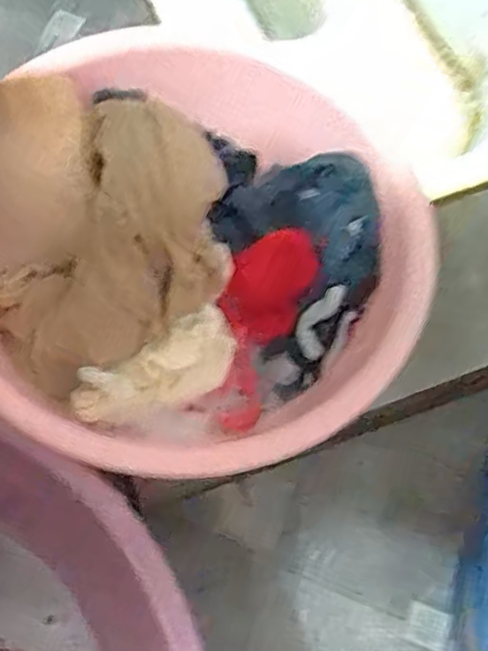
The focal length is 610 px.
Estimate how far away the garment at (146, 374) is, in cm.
46.1
